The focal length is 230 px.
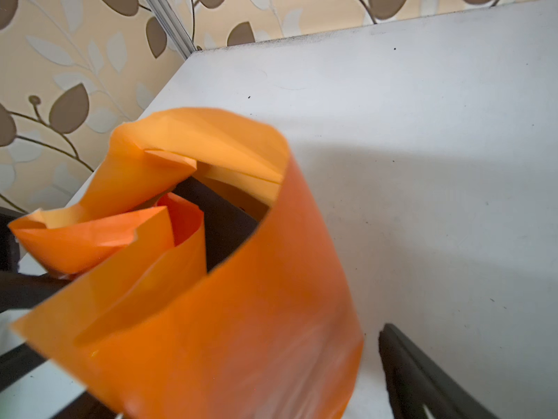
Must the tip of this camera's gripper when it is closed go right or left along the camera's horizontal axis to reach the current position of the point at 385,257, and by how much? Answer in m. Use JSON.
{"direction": "right", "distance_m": 0.097}

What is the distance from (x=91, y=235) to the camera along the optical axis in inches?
4.06

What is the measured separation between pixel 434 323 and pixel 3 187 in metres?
0.717

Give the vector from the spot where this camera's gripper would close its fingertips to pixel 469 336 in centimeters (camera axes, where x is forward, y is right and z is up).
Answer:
(7.2, 13.5, -3.5)

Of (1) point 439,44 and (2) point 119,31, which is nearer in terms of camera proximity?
(1) point 439,44

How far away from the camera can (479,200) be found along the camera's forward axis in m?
0.204

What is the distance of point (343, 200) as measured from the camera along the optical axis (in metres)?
0.250

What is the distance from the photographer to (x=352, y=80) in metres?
0.337

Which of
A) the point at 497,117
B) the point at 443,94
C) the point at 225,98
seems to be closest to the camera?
the point at 497,117

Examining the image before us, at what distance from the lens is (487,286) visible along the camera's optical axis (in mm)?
176

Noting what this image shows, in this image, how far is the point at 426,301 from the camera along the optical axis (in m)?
0.185

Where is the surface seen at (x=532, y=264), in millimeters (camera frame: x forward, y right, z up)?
(173, 183, -37)

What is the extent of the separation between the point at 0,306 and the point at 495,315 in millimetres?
285

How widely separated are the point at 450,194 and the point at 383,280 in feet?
0.319

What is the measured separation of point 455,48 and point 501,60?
55mm

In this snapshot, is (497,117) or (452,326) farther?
(497,117)

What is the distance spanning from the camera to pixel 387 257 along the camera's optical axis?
0.209 m

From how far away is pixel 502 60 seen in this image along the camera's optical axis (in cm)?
26.3

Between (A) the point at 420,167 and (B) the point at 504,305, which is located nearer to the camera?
(B) the point at 504,305

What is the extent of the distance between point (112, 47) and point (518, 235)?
77.1cm

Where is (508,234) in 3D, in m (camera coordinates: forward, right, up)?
(0.186, 0.179, -0.018)

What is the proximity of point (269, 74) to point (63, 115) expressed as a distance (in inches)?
17.90

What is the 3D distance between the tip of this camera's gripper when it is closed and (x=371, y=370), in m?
0.126

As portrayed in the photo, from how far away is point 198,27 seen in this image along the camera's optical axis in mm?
593

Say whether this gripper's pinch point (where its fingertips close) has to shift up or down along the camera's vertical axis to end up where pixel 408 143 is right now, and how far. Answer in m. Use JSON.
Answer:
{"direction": "up", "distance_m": 0.116}

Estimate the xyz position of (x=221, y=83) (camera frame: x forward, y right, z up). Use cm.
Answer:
(47.9, -11.9, 24.5)

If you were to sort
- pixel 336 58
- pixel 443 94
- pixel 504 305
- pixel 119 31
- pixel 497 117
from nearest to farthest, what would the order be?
pixel 504 305 → pixel 497 117 → pixel 443 94 → pixel 336 58 → pixel 119 31
